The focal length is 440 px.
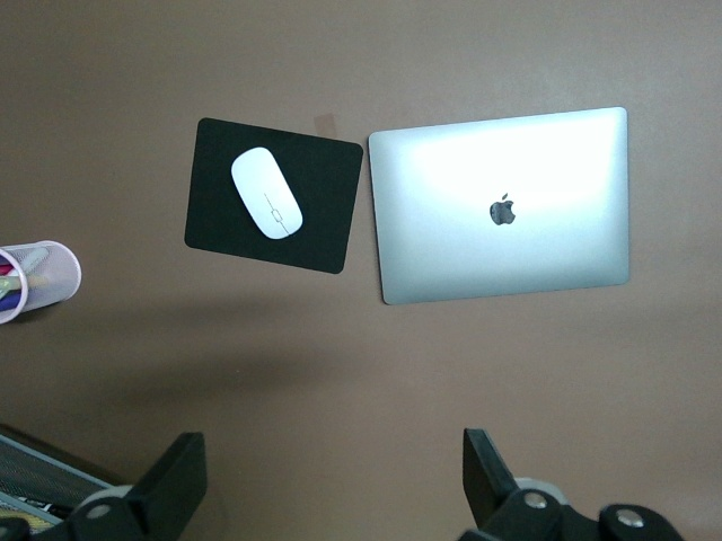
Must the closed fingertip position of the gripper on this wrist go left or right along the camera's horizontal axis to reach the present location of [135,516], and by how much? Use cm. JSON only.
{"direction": "left", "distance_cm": 4.5}

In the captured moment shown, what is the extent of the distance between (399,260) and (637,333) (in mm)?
314

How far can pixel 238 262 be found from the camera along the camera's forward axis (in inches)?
21.85

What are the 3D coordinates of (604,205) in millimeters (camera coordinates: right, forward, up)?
(287, 520, 84)

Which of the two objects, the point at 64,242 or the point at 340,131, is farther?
the point at 64,242

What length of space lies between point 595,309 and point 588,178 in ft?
0.53

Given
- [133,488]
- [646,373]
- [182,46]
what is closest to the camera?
[133,488]

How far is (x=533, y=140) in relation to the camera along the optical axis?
1.684ft

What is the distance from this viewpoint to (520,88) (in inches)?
20.04

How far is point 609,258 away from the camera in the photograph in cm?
53.0

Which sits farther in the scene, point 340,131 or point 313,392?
point 313,392

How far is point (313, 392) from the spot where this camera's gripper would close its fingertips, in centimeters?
42.7

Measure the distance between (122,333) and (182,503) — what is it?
1.708 ft

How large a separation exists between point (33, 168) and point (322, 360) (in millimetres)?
440

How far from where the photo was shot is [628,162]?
0.52 metres

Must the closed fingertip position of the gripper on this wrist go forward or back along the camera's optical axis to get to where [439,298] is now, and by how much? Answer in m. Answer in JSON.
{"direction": "forward", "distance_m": 0.381}

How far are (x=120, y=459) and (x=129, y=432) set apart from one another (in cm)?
4.4

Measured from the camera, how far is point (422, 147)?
1.703 feet

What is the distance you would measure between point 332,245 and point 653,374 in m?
0.44

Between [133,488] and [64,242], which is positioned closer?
[133,488]

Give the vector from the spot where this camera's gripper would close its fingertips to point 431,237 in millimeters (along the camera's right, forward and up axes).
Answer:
(92, 370, 109)

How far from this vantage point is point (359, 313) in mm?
558

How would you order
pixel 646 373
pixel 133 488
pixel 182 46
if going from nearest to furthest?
pixel 133 488 < pixel 182 46 < pixel 646 373

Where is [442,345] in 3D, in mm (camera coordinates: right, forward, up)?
(100, 560, -90)

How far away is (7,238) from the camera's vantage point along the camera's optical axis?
1.850 feet

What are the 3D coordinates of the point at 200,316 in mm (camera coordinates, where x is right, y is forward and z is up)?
(-214, 568, -53)

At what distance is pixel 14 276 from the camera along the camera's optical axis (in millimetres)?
482
